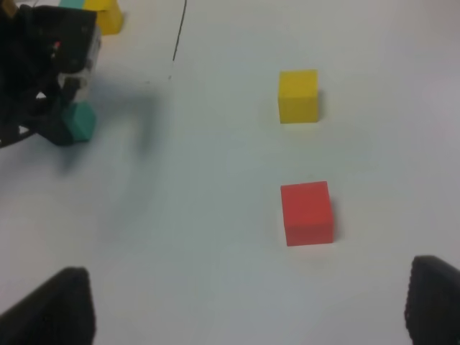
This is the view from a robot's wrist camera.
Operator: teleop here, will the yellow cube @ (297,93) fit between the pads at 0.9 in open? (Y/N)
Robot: N
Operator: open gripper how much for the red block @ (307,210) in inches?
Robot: 1.6
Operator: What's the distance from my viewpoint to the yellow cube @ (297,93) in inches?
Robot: 17.6
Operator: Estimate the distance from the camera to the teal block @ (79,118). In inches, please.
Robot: 19.3
